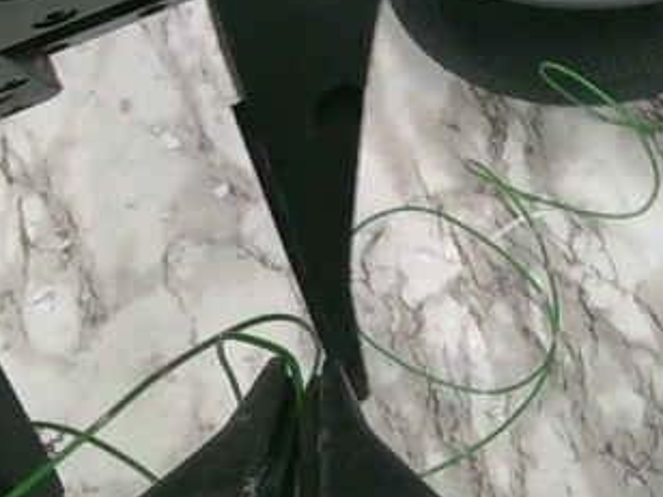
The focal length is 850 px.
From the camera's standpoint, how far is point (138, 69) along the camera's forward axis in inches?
17.27

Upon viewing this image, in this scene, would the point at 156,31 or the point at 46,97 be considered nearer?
the point at 46,97

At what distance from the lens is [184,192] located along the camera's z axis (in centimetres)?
39.8

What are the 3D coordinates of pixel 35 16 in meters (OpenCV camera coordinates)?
(-0.039, -0.031, 0.113)

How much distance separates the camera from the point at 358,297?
0.357m

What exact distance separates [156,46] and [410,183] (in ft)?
0.531

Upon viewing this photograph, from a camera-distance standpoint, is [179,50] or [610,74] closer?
[610,74]

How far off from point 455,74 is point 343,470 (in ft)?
1.080

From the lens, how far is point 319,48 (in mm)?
104

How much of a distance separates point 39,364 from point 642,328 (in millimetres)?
255

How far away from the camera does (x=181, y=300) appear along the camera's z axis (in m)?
0.372

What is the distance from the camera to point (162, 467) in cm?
33.9

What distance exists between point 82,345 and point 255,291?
0.262 ft

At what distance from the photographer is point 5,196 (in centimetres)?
41.7

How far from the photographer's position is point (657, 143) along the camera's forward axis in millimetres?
364

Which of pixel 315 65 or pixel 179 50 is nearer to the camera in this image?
pixel 315 65

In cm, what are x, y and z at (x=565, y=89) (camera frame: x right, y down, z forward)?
(10.6, -7.2, 38.1)
